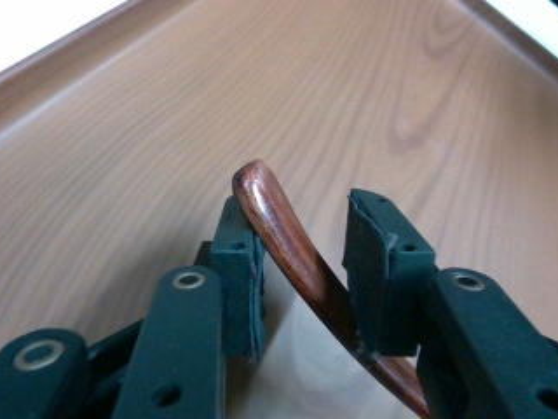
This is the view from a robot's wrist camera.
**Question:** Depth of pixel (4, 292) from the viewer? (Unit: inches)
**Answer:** 3.5

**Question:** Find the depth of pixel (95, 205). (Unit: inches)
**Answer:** 4.3

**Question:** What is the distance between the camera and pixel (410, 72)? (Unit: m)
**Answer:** 0.222

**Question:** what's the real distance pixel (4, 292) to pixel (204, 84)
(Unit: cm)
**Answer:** 10.0

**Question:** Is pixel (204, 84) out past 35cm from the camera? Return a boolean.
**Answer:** false

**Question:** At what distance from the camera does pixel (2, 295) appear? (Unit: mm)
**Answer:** 89

